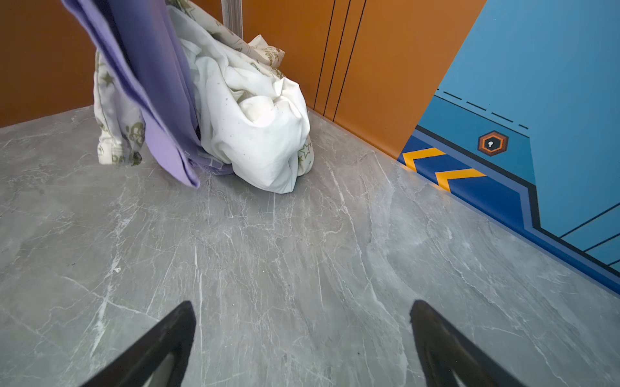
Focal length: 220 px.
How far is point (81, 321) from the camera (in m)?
0.238
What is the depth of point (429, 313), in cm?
8.2
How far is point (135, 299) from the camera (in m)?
0.259
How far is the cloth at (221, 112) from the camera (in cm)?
30.4
